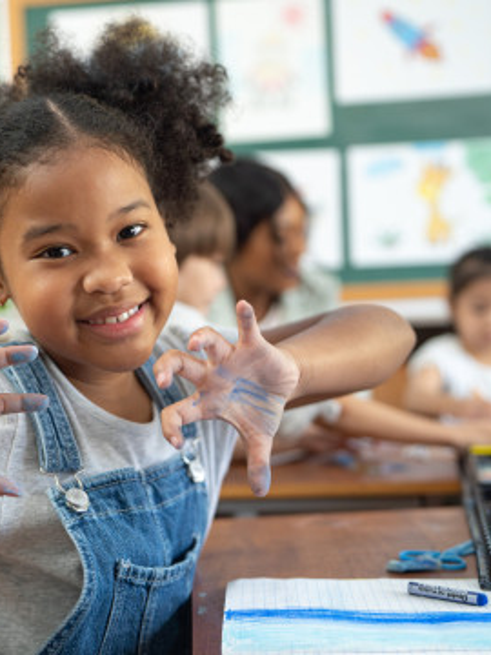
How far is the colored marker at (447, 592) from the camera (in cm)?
76.2
